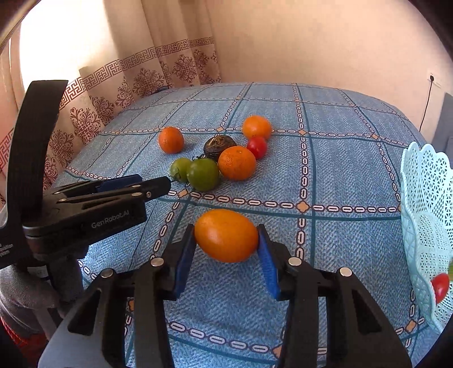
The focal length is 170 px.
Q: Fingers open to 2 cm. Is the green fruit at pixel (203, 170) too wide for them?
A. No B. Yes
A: B. Yes
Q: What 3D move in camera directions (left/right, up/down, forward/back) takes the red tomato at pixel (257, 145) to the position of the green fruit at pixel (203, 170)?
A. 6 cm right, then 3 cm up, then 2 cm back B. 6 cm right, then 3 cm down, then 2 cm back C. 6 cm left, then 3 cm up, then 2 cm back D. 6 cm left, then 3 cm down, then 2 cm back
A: D. 6 cm left, then 3 cm down, then 2 cm back
